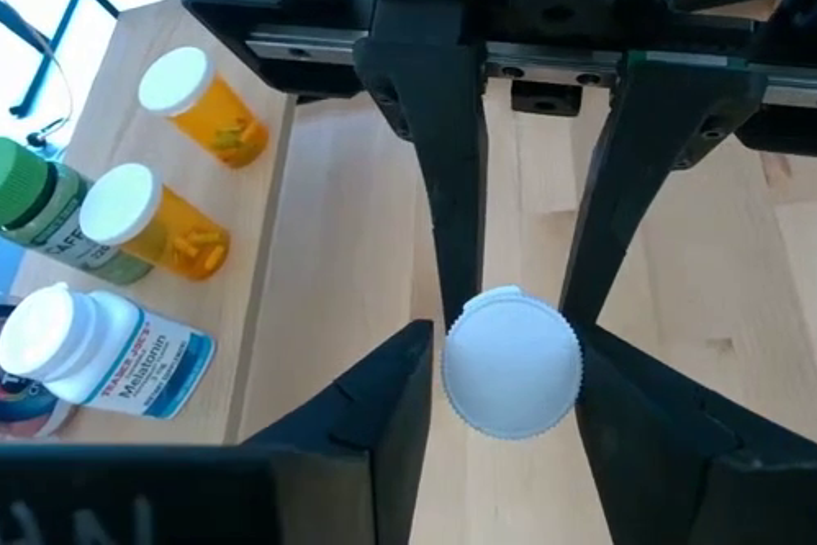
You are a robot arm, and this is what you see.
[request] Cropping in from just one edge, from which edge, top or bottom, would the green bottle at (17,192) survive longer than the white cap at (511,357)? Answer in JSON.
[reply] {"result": "bottom"}
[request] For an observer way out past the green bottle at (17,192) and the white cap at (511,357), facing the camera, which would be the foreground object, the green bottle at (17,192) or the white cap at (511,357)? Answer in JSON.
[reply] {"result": "the green bottle"}
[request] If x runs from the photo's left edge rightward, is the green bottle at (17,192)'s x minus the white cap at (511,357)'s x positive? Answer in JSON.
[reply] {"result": "no"}
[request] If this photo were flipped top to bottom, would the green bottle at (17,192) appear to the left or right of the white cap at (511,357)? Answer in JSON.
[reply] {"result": "left"}
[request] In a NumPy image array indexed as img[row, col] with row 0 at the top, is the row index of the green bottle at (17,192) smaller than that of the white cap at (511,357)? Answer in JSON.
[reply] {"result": "yes"}
